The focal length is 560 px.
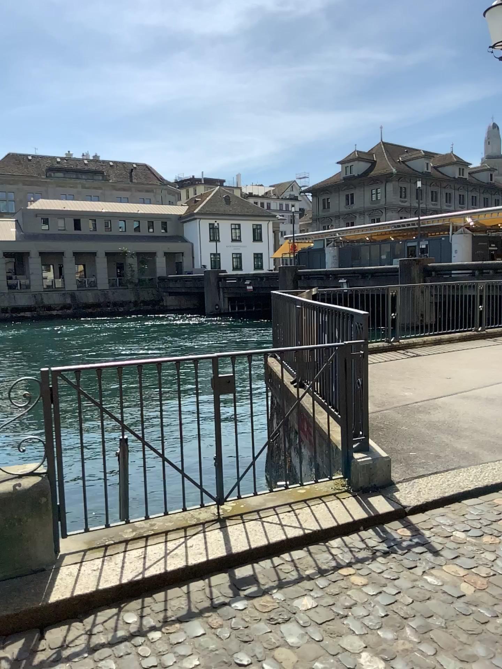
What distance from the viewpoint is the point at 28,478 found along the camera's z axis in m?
2.92

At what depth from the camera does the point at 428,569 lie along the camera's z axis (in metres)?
2.78

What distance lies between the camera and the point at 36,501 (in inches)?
116

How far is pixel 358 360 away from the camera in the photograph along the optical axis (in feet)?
13.2

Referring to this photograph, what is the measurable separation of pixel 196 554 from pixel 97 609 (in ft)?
2.02

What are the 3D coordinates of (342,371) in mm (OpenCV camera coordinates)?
(649, 277, 3994)

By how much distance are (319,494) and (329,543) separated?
0.63 meters

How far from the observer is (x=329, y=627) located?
2393 millimetres

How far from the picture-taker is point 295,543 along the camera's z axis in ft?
10.4

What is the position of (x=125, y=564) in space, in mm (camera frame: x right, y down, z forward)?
(-685, 1256, 3014)

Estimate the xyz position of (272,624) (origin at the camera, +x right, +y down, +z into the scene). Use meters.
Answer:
(0.09, 1.28, 2.44)

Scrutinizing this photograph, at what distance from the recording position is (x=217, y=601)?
2.65 metres

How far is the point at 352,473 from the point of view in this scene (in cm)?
389

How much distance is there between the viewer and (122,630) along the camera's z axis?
2.49 m
